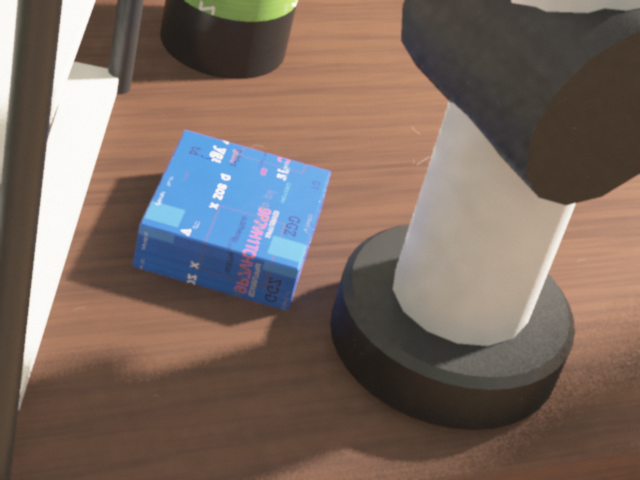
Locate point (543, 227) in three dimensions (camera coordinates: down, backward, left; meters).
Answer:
(-0.005, -0.653, -0.097)

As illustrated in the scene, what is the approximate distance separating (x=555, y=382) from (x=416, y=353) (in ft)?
0.252

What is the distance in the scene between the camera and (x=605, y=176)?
2.050 feet

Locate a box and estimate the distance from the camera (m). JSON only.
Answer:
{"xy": [232, 220], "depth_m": 0.736}

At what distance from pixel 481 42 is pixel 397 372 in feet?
0.538

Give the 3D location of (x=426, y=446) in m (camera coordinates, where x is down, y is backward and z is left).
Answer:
(0.094, -0.688, -0.048)

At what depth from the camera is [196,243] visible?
2.366 ft

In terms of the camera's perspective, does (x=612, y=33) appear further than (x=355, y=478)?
No

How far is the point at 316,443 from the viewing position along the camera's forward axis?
0.675m

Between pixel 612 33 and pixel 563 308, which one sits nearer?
pixel 612 33

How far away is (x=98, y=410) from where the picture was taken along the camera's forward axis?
2.178ft

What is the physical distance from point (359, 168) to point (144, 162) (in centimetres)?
12.0

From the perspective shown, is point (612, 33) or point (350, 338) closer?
point (612, 33)

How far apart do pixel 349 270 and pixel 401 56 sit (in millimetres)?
253

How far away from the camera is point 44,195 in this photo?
749 millimetres

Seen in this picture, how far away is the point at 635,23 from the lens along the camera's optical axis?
22.69 inches

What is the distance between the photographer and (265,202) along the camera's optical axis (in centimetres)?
75.2

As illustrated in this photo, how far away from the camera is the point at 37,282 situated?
702mm
